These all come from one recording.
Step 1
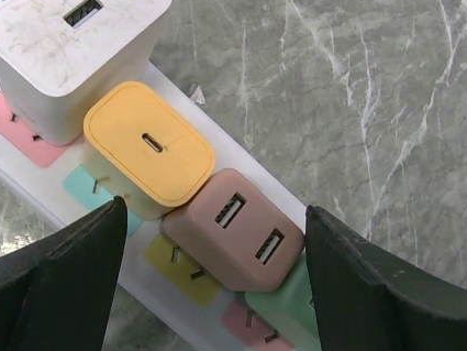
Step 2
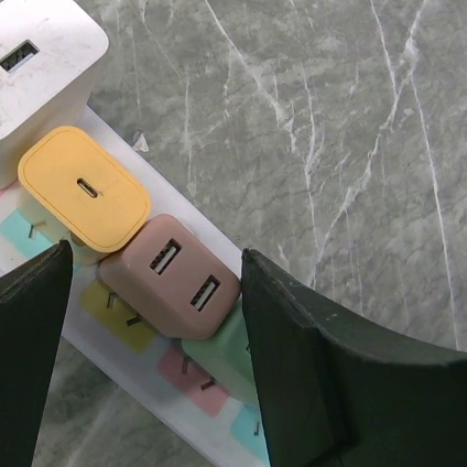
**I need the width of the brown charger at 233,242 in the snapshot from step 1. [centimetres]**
About 4.0 cm.

